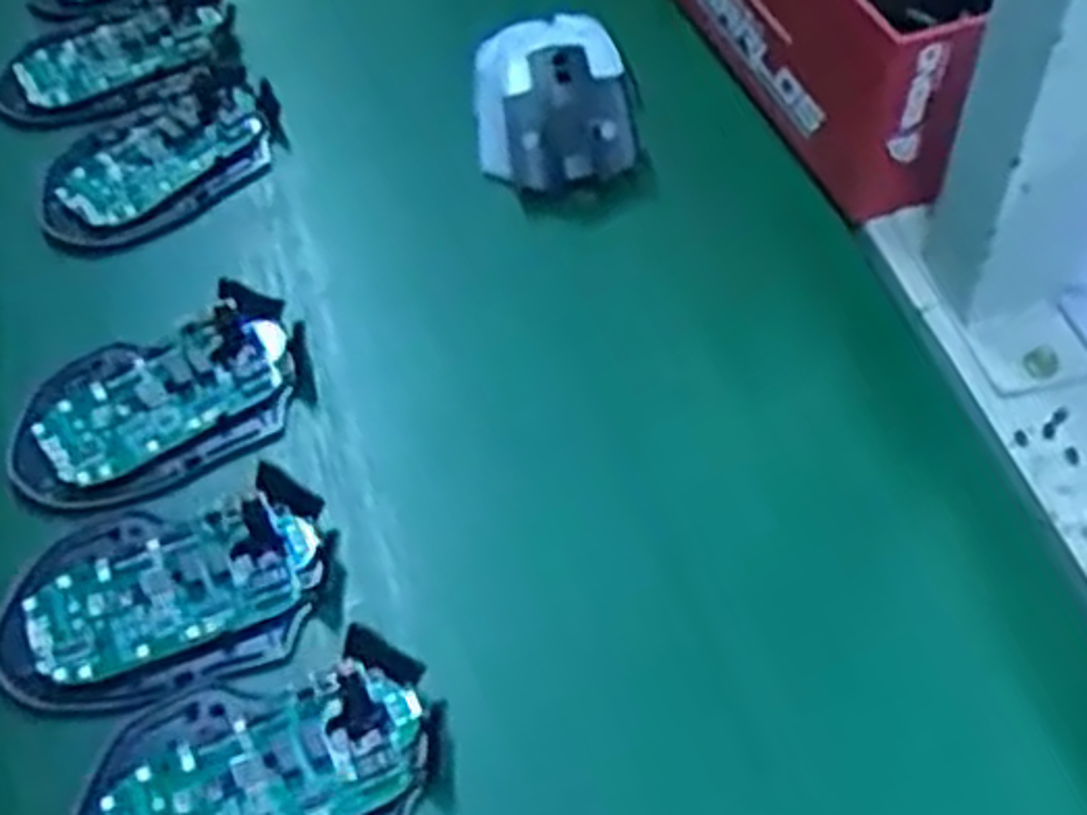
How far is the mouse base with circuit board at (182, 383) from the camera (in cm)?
51.0
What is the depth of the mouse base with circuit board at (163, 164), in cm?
60.5
